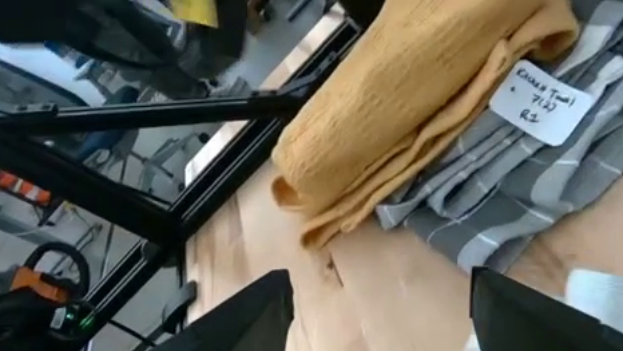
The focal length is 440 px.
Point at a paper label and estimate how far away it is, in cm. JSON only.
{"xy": [538, 103], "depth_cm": 25.4}
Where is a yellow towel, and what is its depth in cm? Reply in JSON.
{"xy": [424, 68], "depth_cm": 27.8}
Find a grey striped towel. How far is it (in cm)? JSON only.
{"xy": [584, 135], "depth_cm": 23.4}
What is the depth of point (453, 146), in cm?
29.1
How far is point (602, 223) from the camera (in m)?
0.224
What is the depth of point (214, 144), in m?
0.628
